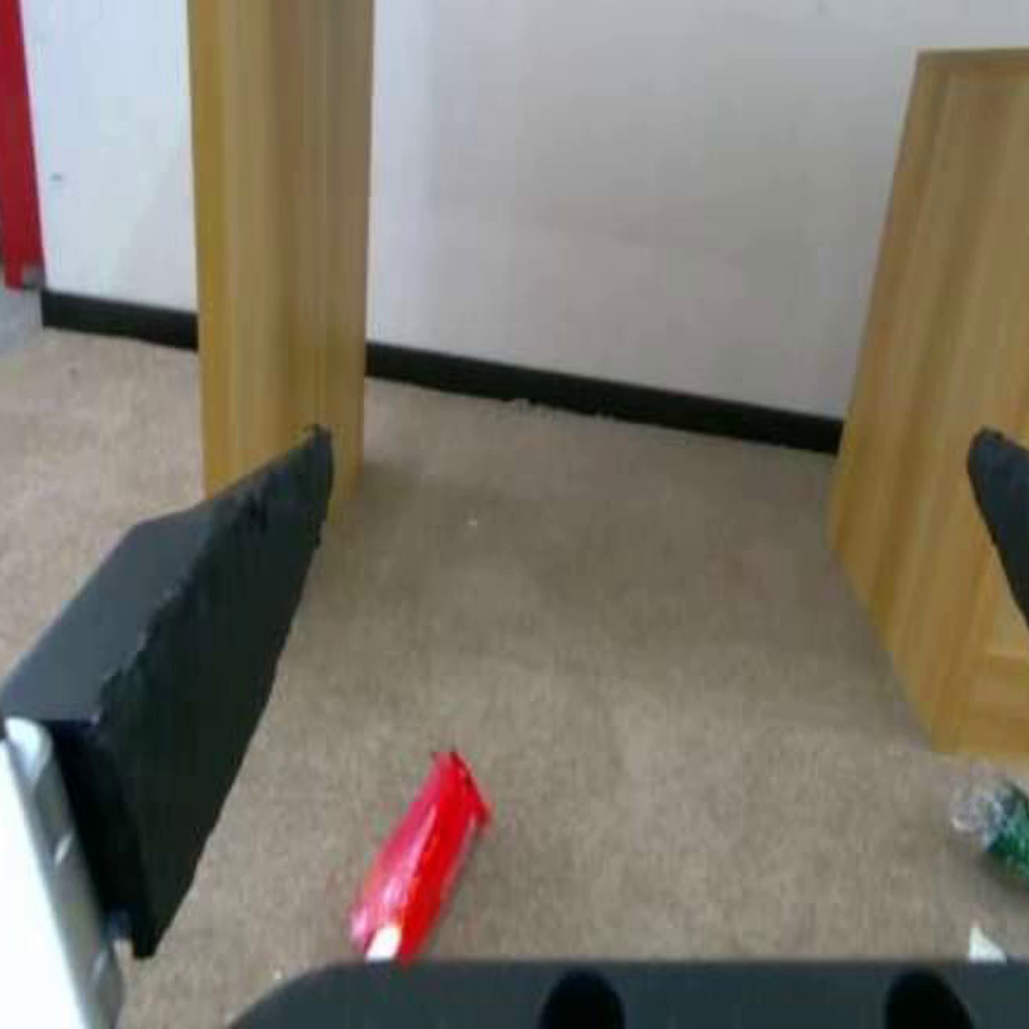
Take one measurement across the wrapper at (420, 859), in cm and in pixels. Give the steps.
Real span ≈ 5.1 cm
Edges: (384, 841), (456, 877)
Span in the image = √((456 − 384)² + (877 − 841)²) = 80 px
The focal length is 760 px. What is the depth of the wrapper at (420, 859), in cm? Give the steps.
Depth = focal length × real span / span in the image = 760 × 5.1 / 80 = 48.4 cm
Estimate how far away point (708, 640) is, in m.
0.812
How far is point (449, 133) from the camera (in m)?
1.164
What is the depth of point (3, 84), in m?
1.274
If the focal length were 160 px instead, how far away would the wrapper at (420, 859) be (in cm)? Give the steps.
Depth = focal length × real span / span in the image = 160 × 5.1 / 80 = 10.2 cm
